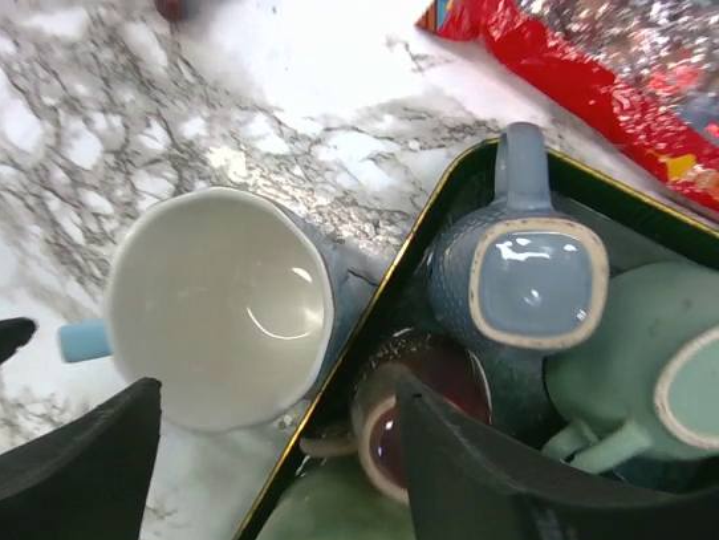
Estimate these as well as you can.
(1) In image coordinates where x increases rightward, what sign, positive or negative, does the horizontal displacement from the pale green mug seen at <634, 390> to the light blue mug seen at <234, 305> have? Answer in JSON.
Solution: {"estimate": "negative"}
(2) Reading the image line by line, starting at the top like a page of text, which of the light blue mug seen at <234, 305> or the pale green mug seen at <634, 390> comes later? Answer in JSON.
Solution: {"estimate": "the pale green mug"}
(3) Suppose a robot must pull the red snack bag seen at <632, 65>, not push it, so it lines up with the image centre. Which side of the red snack bag seen at <632, 65> should the gripper hold, right or left? Answer in JSON.
Solution: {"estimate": "left"}
(4) Suppose you stand behind the camera facing the same way. Which shoulder, left or right, is the light blue mug seen at <234, 305> closer to? Answer in JSON.
Solution: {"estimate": "left"}
